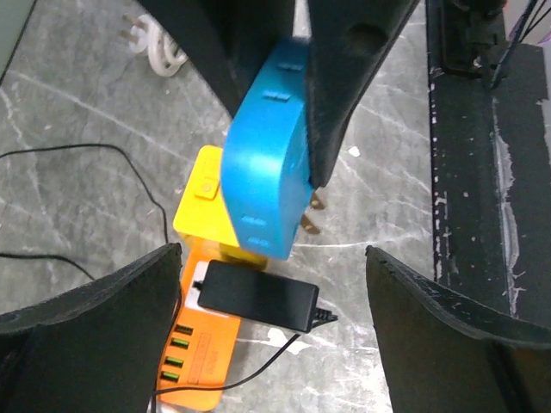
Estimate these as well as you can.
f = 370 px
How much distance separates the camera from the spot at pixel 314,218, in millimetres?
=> 320 millimetres
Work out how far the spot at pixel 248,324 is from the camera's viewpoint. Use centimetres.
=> 29.2 centimetres
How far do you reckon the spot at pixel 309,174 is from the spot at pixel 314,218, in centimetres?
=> 19.4 centimetres
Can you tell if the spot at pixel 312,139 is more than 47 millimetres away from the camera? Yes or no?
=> yes
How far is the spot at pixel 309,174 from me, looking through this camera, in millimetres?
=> 129 millimetres
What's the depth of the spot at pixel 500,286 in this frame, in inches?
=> 12.1 inches
